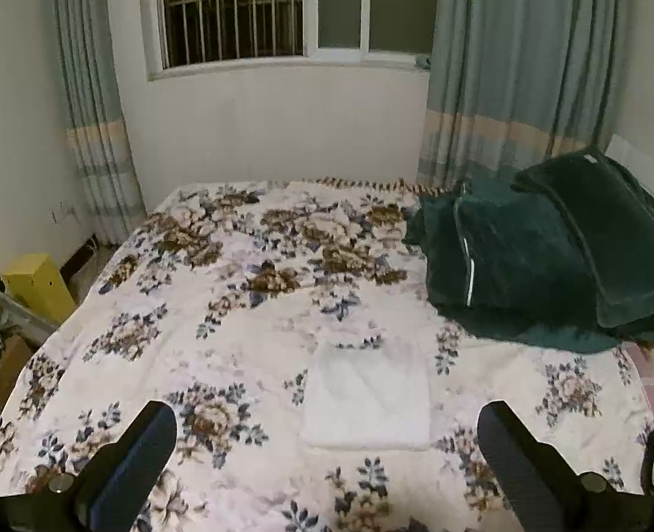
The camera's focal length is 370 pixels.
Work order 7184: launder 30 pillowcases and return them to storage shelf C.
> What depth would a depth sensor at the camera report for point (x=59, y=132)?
1.59 m
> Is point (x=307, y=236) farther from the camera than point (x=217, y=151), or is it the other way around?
Point (x=217, y=151)
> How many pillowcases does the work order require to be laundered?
30 pillowcases
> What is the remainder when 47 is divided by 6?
Five
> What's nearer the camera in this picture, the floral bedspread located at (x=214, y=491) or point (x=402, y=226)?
The floral bedspread located at (x=214, y=491)
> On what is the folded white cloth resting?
The folded white cloth is resting on the bed's floral cover.
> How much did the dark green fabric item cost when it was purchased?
The photo cannot show what the dark green fabric item cost.
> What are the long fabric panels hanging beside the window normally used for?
Blocking light and providing privacy
